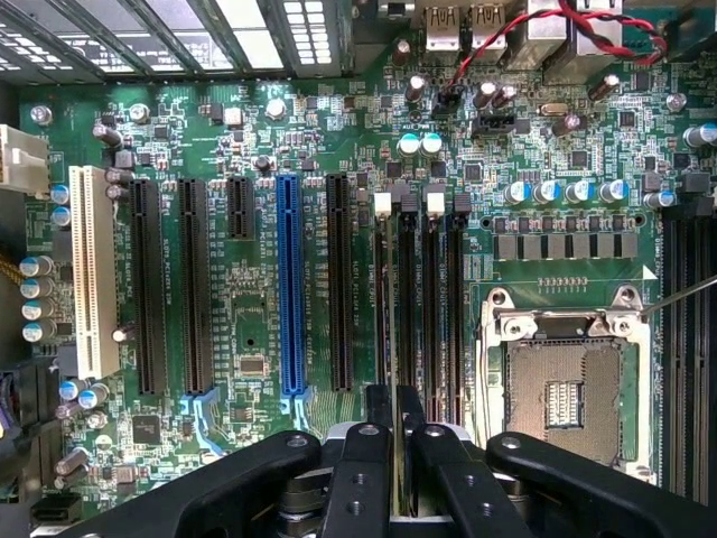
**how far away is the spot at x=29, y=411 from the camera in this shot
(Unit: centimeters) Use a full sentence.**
The depth of the spot at x=29, y=411 is 17 centimeters.

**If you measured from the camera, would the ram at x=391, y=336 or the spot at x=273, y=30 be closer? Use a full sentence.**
Of the ram at x=391, y=336 and the spot at x=273, y=30, the camera is closer to the spot at x=273, y=30.

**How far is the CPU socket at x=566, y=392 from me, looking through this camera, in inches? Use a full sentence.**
The estimated depth of the CPU socket at x=566, y=392 from the camera is 7 inches.

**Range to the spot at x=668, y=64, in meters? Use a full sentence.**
Seen from the camera, the spot at x=668, y=64 lies at a depth of 0.19 meters.

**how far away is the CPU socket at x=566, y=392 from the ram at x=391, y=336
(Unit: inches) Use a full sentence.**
In the real scene, the ram at x=391, y=336 and the CPU socket at x=566, y=392 are separated by 3 inches, point to point.

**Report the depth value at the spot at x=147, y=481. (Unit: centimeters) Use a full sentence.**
Seen from the camera, the spot at x=147, y=481 lies at a depth of 19 centimeters.

